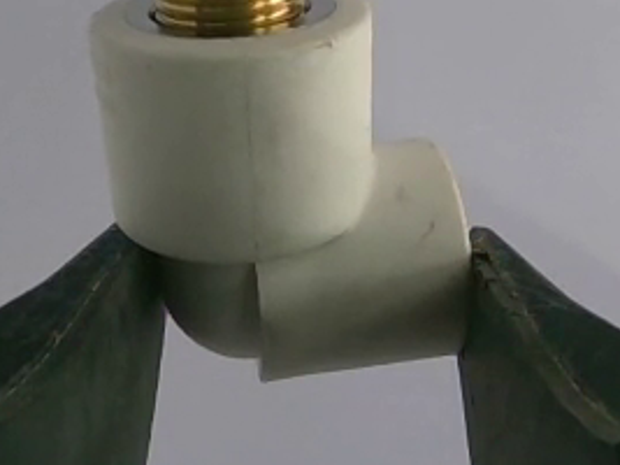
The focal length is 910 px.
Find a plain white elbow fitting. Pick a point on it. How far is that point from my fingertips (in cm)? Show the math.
Where the fingertips would meet: pixel (309, 232), depth ≈ 14.9 cm
Plain white elbow fitting: pixel (310, 240), depth ≈ 11.7 cm
Ahead = object depth − fingertip depth = 11.7 − 14.9 = -3.2 cm
Right of the fingertips ≈ 0.1 cm
Down from the fingertips ≈ -0.3 cm
Straight-line distance = √(ahead² + right² + down²) = √((-3.2)² + 0.1² + (-0.3)²) = 3.2 cm
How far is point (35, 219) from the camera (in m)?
0.667
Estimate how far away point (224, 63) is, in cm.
10.6
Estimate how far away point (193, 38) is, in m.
0.110
